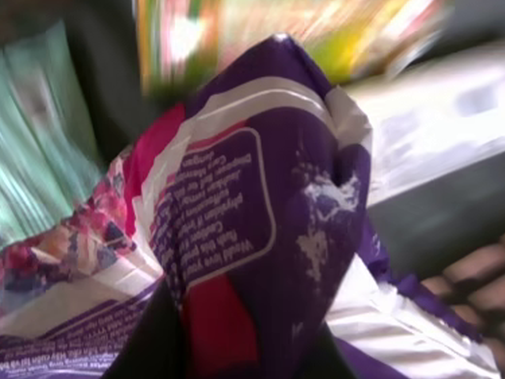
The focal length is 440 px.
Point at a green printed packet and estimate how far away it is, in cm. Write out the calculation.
Position in the image: (286, 11)
Edge pixels: (136, 20), (441, 20)
Size in the image = 441 - 136 = 305 px
Physical size ~ 13.4 cm
Distance = focal length * physical size / size in the image = 440 * 13.4 / 305 = 19.3 cm
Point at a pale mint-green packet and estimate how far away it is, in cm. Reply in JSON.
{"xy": [3, 123], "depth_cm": 21.8}
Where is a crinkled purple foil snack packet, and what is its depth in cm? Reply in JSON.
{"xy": [245, 219], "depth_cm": 7.4}
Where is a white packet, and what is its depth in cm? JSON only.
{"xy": [461, 104], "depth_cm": 20.2}
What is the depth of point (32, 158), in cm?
22.2
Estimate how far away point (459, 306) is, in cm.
21.6
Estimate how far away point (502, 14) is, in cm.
23.1
